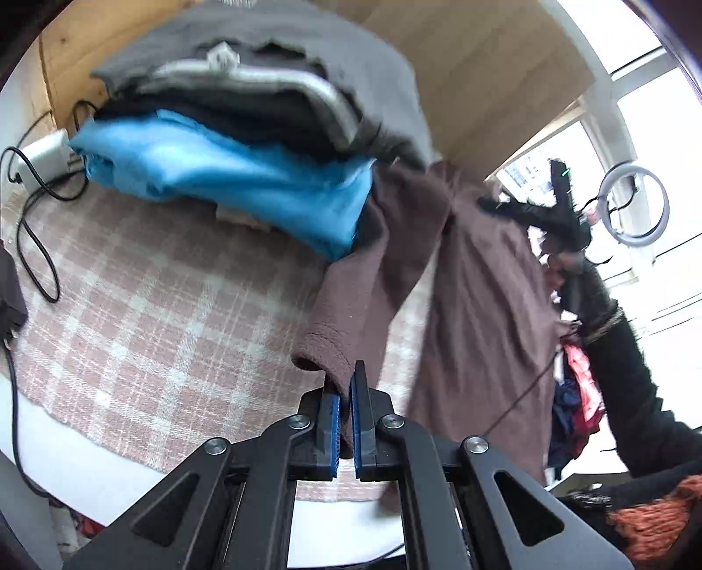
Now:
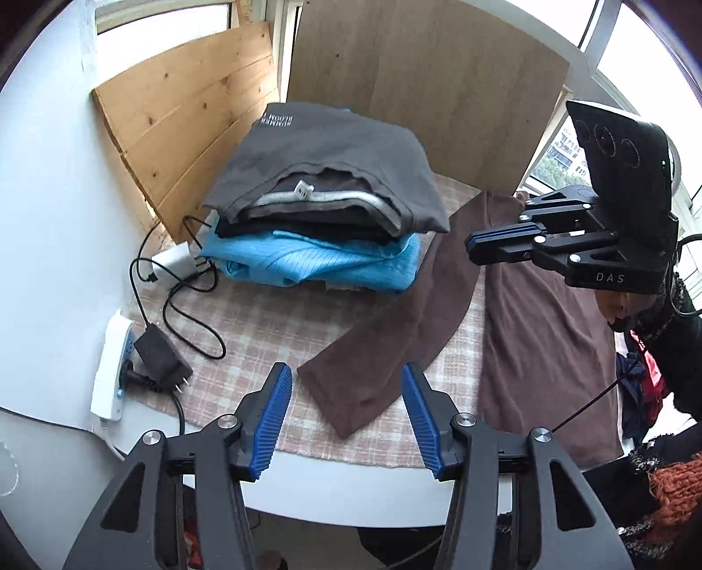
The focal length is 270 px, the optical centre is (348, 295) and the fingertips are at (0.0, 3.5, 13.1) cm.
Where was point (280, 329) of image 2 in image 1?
[139, 269]
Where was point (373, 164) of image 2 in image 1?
[340, 59]
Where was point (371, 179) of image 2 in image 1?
[331, 68]
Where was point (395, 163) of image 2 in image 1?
[373, 72]
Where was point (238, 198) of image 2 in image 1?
[134, 63]
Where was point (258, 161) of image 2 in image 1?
[184, 29]
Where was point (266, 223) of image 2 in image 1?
[157, 102]
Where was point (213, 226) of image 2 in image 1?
[99, 110]
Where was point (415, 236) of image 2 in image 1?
[371, 167]
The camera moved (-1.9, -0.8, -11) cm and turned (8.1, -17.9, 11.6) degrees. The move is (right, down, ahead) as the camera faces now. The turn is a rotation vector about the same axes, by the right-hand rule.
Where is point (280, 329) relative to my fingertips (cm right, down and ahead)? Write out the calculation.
Same point in image 1: (139, 269)
Lens distortion: too large to triangulate
Estimated depth: about 30.2 cm
Right of the camera: about -7.8 cm
Down from the camera: about 4.0 cm
Offset = (right, down, depth) - fingertips = (-7.8, 4.0, 30.2) - (0.0, 3.5, 13.1) = (-7.8, 0.5, 17.1) cm
Between the fingers? no
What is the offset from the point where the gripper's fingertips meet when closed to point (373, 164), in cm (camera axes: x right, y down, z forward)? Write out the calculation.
Same point in image 1: (340, 59)
Lens distortion: too large to triangulate
Estimated depth: about 27.5 cm
Right of the camera: about 2.8 cm
Down from the camera: about -14.5 cm
Offset = (right, down, depth) - fingertips = (2.8, -14.5, 27.5) - (0.0, 3.5, 13.1) = (2.8, -18.0, 14.4) cm
Between the fingers? no
